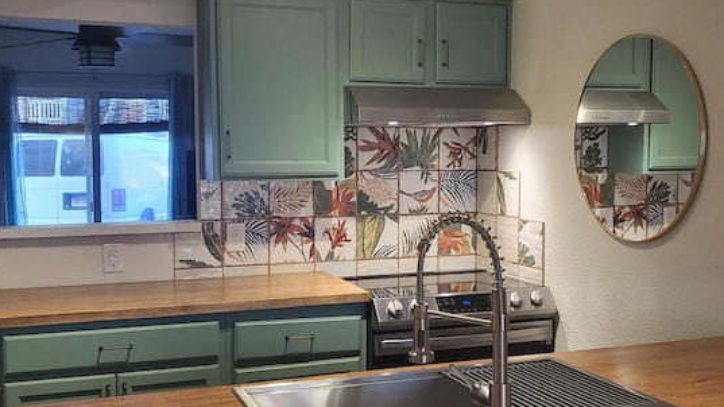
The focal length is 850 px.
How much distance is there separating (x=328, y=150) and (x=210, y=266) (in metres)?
0.71

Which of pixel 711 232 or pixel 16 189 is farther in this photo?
pixel 16 189

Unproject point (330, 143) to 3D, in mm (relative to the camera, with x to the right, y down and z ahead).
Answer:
(-124, -241, 3439)

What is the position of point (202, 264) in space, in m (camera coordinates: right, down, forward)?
(-0.67, 0.26, 3.60)

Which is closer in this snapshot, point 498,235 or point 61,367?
point 61,367

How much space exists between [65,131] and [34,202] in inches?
12.3

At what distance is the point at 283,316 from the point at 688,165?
4.90 feet

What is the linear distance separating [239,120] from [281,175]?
270 millimetres

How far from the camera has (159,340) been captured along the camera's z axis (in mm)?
2967

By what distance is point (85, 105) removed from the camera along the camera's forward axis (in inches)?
139

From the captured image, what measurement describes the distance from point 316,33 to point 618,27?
116cm

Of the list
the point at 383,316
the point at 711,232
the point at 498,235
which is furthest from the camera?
the point at 498,235

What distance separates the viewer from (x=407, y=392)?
2172 mm

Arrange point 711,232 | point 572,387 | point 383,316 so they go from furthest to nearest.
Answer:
1. point 383,316
2. point 711,232
3. point 572,387

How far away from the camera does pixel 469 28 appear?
11.8 ft

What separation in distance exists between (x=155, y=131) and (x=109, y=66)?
320 mm

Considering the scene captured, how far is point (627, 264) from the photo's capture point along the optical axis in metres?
2.97

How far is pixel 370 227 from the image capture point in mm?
3848

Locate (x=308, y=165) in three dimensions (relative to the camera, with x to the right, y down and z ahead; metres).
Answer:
(-0.21, -0.15, 3.41)

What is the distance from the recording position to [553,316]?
3.39 metres

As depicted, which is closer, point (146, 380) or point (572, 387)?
point (572, 387)

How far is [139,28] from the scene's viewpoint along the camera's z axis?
3543 millimetres

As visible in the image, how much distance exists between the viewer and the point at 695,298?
2.72m
